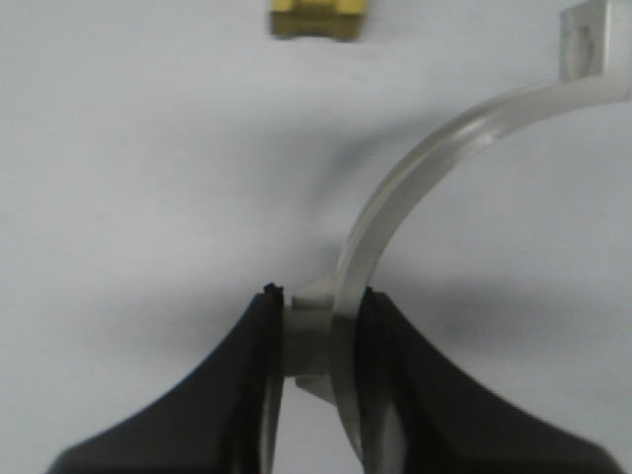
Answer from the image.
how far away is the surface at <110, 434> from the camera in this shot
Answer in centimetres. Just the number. 6.5
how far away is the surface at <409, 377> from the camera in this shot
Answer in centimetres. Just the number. 8.0
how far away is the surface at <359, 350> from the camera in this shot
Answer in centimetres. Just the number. 11.4
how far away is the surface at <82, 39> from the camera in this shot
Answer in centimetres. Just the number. 19.0
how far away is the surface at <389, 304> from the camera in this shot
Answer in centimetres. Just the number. 11.6
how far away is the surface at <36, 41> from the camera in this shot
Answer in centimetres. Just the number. 18.9
